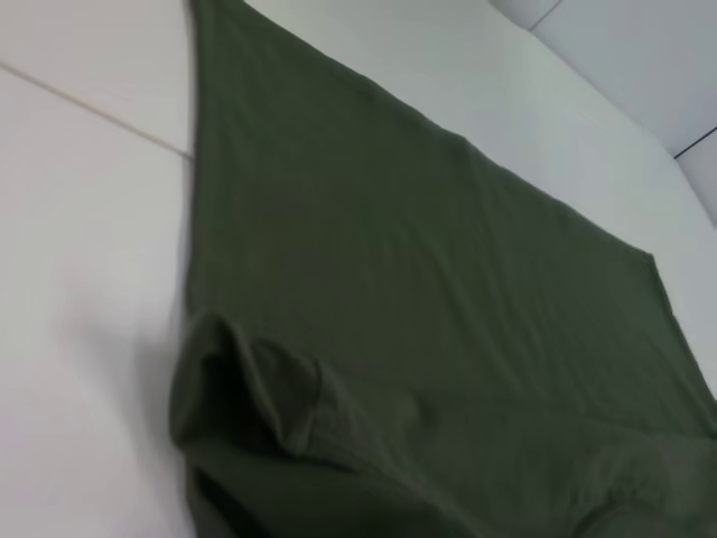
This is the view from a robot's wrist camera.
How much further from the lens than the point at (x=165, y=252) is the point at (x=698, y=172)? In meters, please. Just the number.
0.843

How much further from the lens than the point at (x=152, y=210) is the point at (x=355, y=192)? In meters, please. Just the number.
0.111

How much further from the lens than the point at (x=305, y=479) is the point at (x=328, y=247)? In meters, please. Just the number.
0.103

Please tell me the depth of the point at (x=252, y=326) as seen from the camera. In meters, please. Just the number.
0.280

